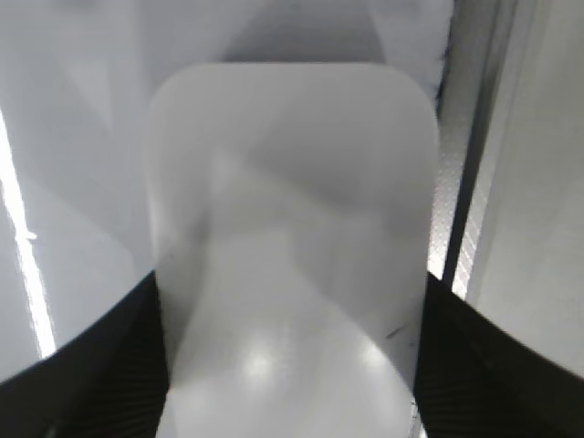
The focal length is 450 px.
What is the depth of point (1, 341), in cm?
14.9
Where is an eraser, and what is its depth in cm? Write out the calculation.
Location: (292, 210)
Opposite edges: (155, 250), (426, 250)
Size in pixels = 426 - 155 = 271 px
True size ≈ 5.8 cm
Distance from the camera = focal length × true size / size in pixels = 450 × 5.8 / 271 = 9.6 cm
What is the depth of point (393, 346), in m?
0.102
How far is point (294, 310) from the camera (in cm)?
9.9
